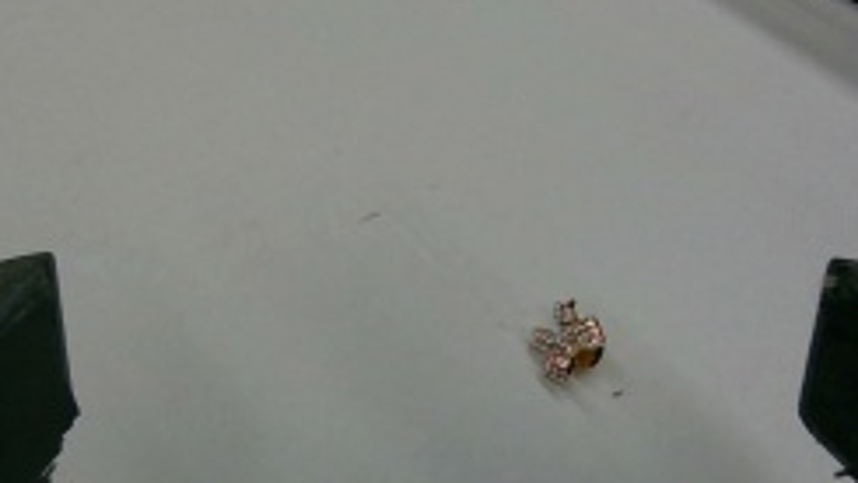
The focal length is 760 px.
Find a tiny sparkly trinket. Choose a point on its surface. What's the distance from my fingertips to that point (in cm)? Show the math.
Where the fingertips would meet: pixel (429, 278), depth ≈ 11.2 cm
Tiny sparkly trinket: pixel (569, 341), depth ≈ 16.9 cm
Forward = object depth − fingertip depth = 16.9 − 11.2 = 5.7 cm
Right of the fingertips ≈ 3.6 cm
Down from the fingertips ≈ 1.7 cm
Total distance = √(forward² + right² + down²) = √(5.7² + 3.6² + 1.7²) = 7.0 cm
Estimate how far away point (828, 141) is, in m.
0.216
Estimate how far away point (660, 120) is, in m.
0.218
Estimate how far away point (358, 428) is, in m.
0.156
